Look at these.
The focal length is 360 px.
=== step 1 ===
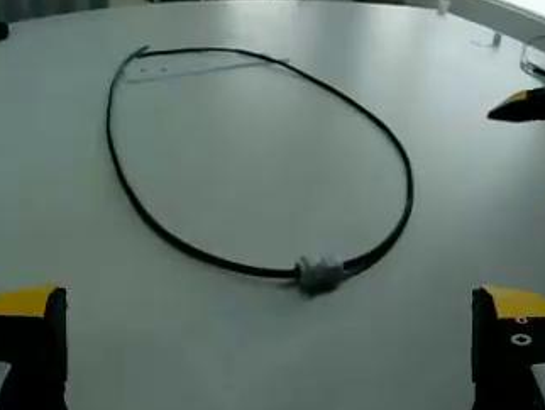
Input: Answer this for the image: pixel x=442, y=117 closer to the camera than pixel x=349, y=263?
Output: no
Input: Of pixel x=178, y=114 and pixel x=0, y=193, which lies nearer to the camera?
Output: pixel x=0, y=193
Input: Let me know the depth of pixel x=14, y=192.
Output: approximately 10.6 inches
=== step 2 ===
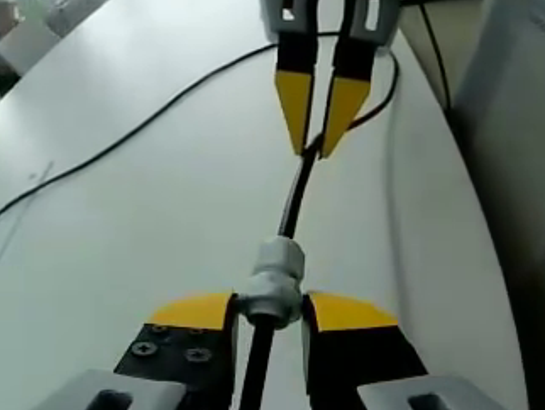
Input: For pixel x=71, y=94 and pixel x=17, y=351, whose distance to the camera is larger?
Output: pixel x=71, y=94
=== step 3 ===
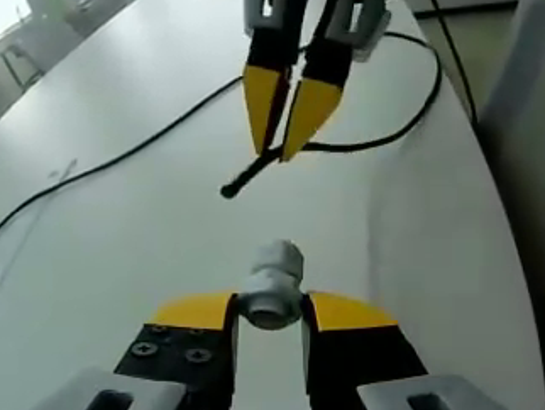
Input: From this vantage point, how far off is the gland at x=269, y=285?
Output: approximately 4.8 inches
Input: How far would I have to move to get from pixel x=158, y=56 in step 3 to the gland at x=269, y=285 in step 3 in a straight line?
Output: approximately 30.9 inches
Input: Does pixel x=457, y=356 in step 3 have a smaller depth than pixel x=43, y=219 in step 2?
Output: yes
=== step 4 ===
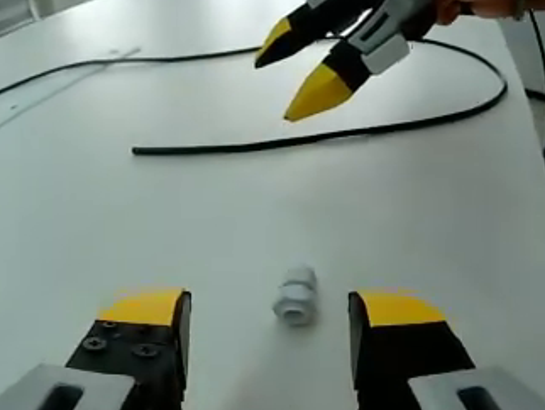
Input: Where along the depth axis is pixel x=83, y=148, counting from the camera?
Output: approximately 12.2 inches
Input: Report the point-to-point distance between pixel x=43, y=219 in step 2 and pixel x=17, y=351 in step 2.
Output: approximately 7.8 inches
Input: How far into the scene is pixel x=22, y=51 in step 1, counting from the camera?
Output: approximately 21.4 inches
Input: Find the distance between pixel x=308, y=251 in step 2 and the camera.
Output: approximately 11.4 inches
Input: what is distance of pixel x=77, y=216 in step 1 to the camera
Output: approximately 10.4 inches
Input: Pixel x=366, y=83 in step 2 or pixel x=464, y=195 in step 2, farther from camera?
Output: pixel x=464, y=195 in step 2
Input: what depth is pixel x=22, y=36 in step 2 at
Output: approximately 48.9 inches
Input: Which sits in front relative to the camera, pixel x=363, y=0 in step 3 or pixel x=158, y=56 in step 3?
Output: pixel x=363, y=0 in step 3
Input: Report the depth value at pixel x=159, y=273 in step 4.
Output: approximately 8.3 inches
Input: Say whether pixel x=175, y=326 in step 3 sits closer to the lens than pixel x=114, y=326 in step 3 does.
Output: yes
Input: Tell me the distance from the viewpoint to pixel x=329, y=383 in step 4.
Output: approximately 6.4 inches
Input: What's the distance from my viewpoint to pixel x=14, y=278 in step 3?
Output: approximately 14.8 inches
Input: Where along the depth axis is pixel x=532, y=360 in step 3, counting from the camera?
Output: approximately 7.1 inches
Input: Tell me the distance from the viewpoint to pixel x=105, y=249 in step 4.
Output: approximately 8.8 inches
